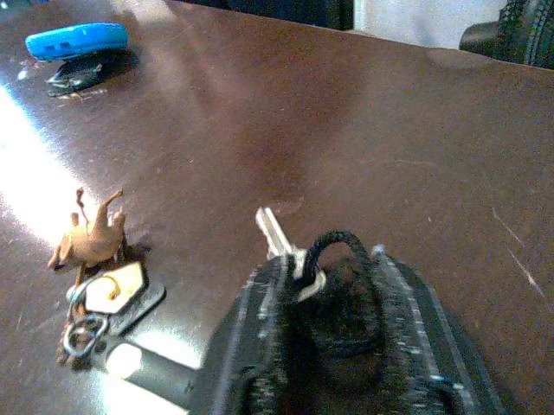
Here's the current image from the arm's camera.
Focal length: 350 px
* **the silver key located at (273, 233) z distance from camera:** 14 cm
* **distance to the spot at pixel (97, 118) minus distance to the spot at pixel (488, 344):** 14 cm
* **range delta the spot at pixel (448, 150) minus the spot at pixel (444, 319):** 8 cm
* **the spot at pixel (93, 335)–the silver key located at (273, 233) distance:** 7 cm
* **the spot at pixel (448, 150) distance from the spot at pixel (97, 118):** 22 cm
